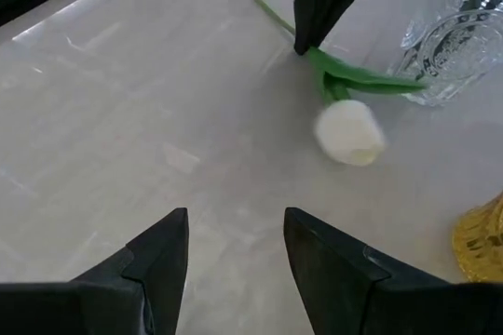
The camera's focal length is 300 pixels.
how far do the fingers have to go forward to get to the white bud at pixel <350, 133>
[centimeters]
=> ~9.8 centimeters
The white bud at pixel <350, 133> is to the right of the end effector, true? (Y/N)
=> Y
